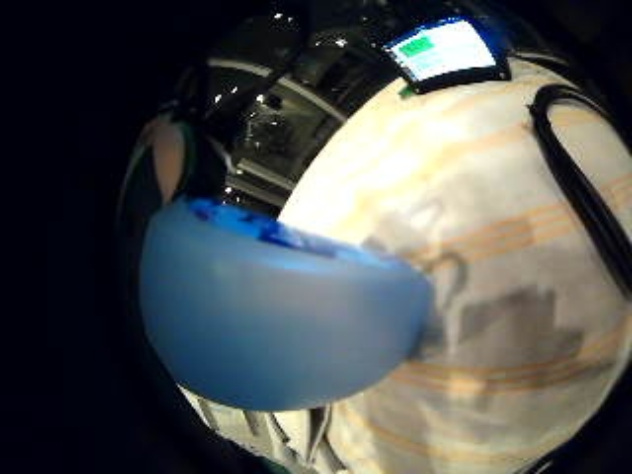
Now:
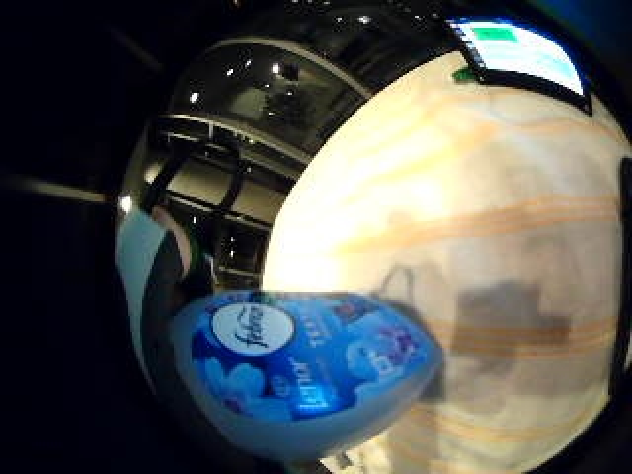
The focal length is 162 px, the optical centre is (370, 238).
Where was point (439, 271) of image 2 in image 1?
[384, 225]
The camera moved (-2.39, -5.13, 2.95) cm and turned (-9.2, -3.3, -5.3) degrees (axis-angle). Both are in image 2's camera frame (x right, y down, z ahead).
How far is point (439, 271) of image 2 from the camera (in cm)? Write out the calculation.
Same point in image 1: (384, 225)
Lens distortion: small
Without the rotation = (384, 225) rotated by (9.2, 3.3, 5.3) degrees = (396, 200)
Parallax in y = 200 - 271 = -71 px
Pixels from centre = 200 - 238 = -38 px
Depth = (focal length * move down - pixels from centre * move ahead) / parallax = (162 * (-5.13) - (-38) * 2.95) / (-71) = (-831.06 - (-112.1)) / (-71) = -718.96 / (-71) = 10.1 cm
